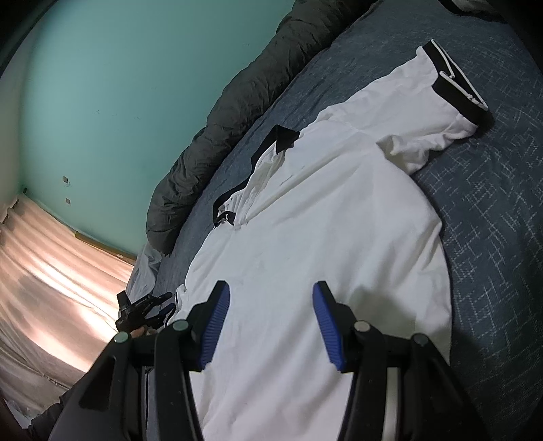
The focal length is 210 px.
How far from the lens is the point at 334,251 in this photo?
16.8 centimetres

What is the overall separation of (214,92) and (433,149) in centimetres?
112.0

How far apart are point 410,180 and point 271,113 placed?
60.8 cm

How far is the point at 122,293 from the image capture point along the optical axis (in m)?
0.431

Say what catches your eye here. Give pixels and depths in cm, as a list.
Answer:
- white shirt (322, 237): 18.6 cm
- black collar (284, 135): 35.0 cm

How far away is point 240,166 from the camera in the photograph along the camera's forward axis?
0.598 m

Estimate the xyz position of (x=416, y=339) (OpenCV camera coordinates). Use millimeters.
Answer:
(63, 47, 65)

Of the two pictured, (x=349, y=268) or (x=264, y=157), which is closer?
(x=349, y=268)

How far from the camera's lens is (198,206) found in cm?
89.1

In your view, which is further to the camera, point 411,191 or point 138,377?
point 411,191

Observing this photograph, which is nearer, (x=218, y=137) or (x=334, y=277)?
(x=334, y=277)

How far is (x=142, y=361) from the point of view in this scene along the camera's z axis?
2.55 inches

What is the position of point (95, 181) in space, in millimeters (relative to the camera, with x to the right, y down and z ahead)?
(-1439, -407, 1226)

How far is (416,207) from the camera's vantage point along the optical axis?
11.4 centimetres

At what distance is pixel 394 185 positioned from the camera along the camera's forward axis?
0.132 m

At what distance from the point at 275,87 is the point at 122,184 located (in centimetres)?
134.8

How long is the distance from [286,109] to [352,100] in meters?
0.321

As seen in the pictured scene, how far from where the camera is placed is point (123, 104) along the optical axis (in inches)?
34.02
